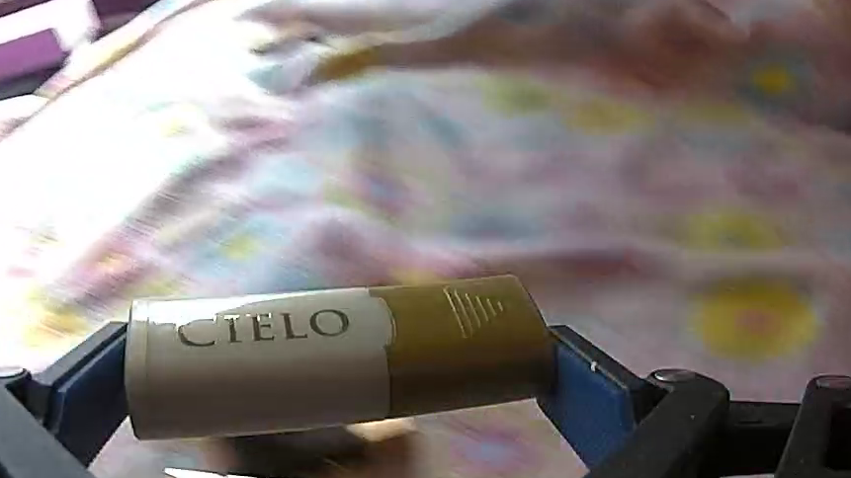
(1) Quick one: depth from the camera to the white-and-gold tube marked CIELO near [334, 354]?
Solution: 11.9 centimetres
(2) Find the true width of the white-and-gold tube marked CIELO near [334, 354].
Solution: 2.4 centimetres
